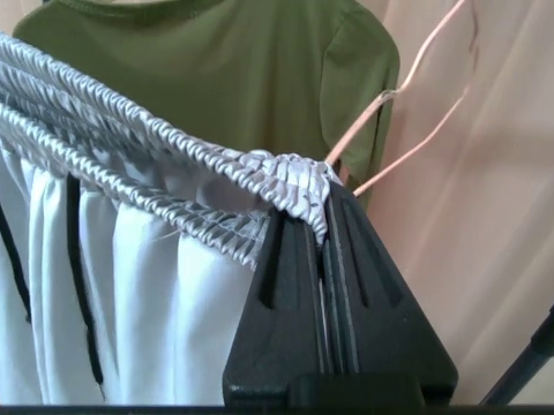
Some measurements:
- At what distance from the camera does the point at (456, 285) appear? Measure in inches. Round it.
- Approximately 26 in.
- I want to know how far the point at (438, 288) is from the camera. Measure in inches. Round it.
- The point at (438, 288) sits about 27 in away.
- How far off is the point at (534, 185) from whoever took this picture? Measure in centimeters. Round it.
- Roughly 52 cm from the viewpoint.
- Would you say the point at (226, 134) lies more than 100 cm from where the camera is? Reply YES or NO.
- NO
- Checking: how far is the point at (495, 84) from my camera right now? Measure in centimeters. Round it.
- That's 47 cm.
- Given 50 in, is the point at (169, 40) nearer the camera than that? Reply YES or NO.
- YES
